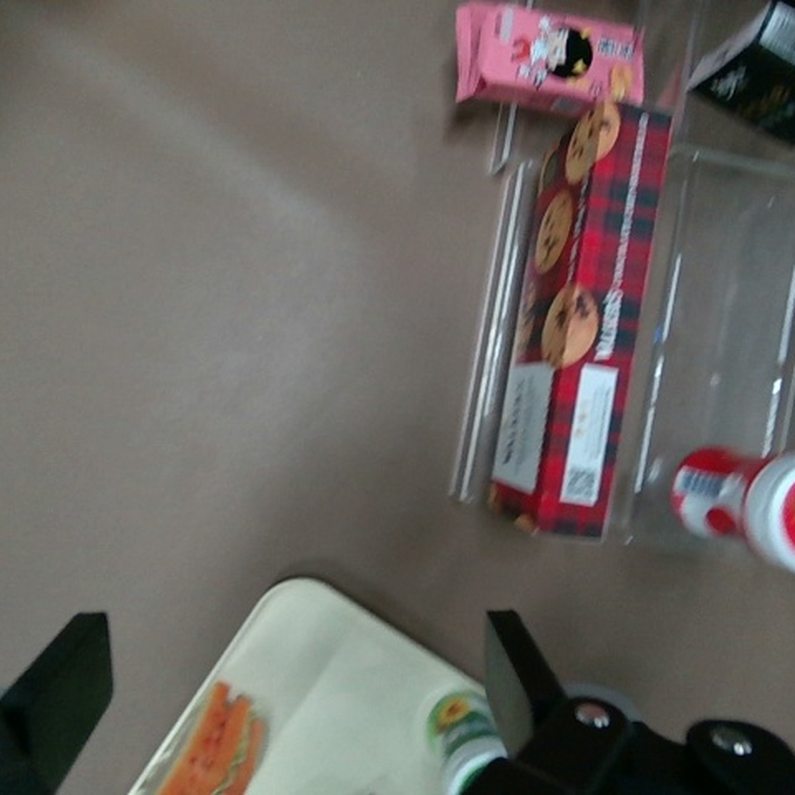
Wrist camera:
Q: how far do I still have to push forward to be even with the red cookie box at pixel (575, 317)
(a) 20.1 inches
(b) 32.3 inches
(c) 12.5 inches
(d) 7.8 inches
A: d
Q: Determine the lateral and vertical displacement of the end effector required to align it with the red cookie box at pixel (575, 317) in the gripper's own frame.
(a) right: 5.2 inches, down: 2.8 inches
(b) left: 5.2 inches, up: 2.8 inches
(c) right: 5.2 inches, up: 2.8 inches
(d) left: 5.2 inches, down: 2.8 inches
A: c
